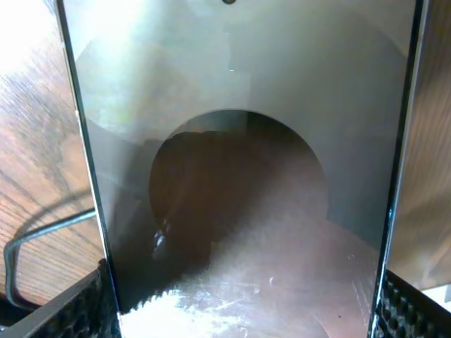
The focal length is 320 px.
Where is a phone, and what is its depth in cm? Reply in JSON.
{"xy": [244, 93], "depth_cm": 7.2}
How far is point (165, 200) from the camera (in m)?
0.082
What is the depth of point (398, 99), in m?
0.071
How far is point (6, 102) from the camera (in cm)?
12.5
